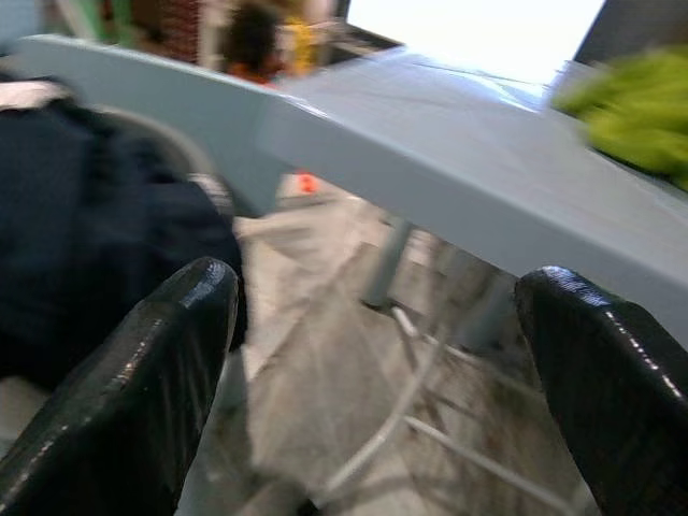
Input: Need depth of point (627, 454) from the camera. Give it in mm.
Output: 67 millimetres
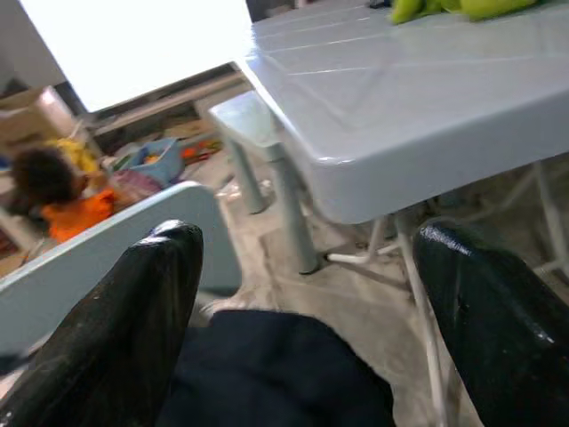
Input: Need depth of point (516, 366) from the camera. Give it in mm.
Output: 63 millimetres
